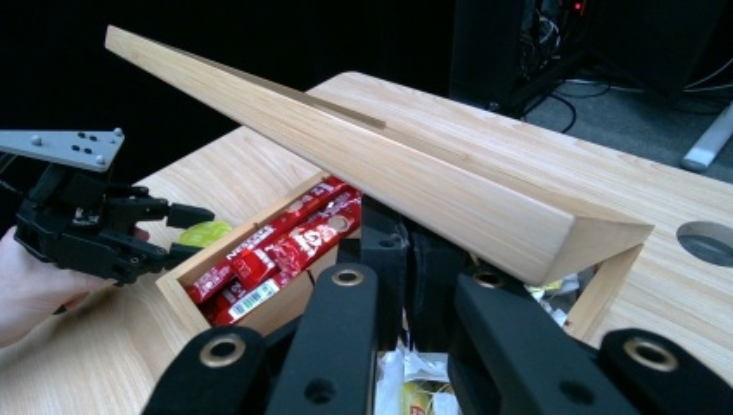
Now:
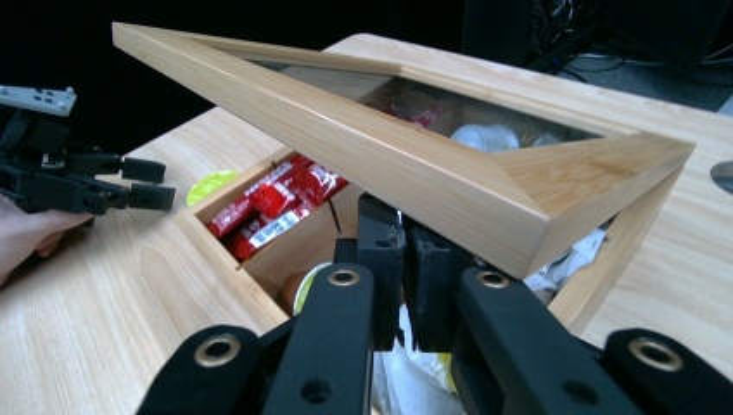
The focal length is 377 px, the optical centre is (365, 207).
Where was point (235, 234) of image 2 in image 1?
[216, 300]
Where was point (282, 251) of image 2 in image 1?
[261, 321]
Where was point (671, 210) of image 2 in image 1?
[640, 272]
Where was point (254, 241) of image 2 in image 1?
[234, 312]
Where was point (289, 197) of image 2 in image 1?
[269, 265]
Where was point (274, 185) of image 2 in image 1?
[255, 251]
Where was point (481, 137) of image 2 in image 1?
hidden
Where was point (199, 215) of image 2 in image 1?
[181, 279]
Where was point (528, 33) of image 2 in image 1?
[516, 60]
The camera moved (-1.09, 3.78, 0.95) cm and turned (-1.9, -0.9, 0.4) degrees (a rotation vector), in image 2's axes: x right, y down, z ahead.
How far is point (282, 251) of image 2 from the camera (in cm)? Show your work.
In image 1: (261, 321)
Lens distortion: small
With the camera's turn undone = (261, 321) rotated by (1.9, 0.9, -0.4) degrees = (269, 308)
Parallax in y = 308 - 251 = 57 px
Pixels from centre = 308 - 207 = 101 px
Depth = (focal length · move down - pixels from centre · move ahead) / parallax = (377 · 3.78 - 101 · 0.95) / 57 = (1425.06 - 95.95) / 57 = 1329.11 / 57 = 23.3 cm
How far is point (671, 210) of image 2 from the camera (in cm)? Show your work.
In image 1: (640, 272)
Lens distortion: small
With the camera's turn undone = (640, 272) rotated by (1.9, 0.9, -0.4) degrees = (648, 258)
Parallax in y = 258 - 210 = 48 px
Pixels from centre = 258 - 207 = 51 px
Depth = (focal length · move down - pixels from centre · move ahead) / parallax = (377 · 3.78 - 51 · 0.95) / 48 = (1425.06 - 48.45) / 48 = 1376.61 / 48 = 28.7 cm
